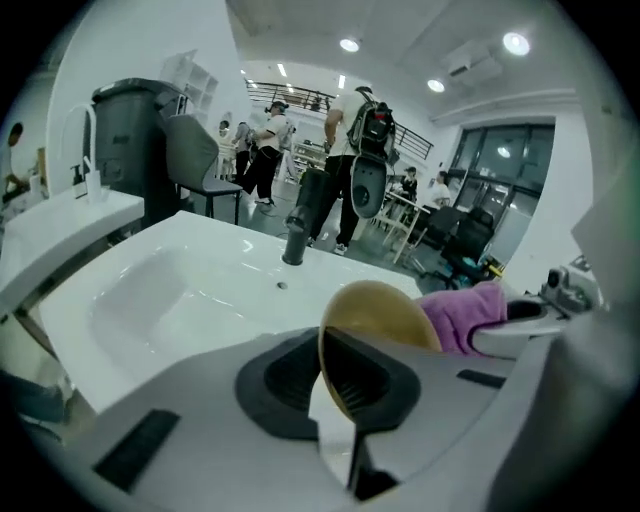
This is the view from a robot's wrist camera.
- Depth reading at the spot at pixel column 331, row 295? Round it. Answer in a sentence.
- The spot at pixel column 331, row 295 sits about 10 inches away.
- What distance is the spot at pixel column 202, row 264 from the camera at? Round it. Answer in a sentence.
- It's 9 inches away.
- How far away from the viewer does the spot at pixel column 322, row 304 sit? Round it. Answer in a sentence.
- The camera is 10 inches from the spot at pixel column 322, row 304.
- Length of the straight line joining the spot at pixel column 316, row 344 and the spot at pixel column 315, row 121? Round it. Tell me briefly.
- Close to 217 inches.
- Is the spot at pixel column 316, row 344 less than 5 inches out from the lens?
- Yep
- closest to cam between the spot at pixel column 315, row 121 and the spot at pixel column 449, row 234? Tell me briefly.
- Going with the spot at pixel column 449, row 234.
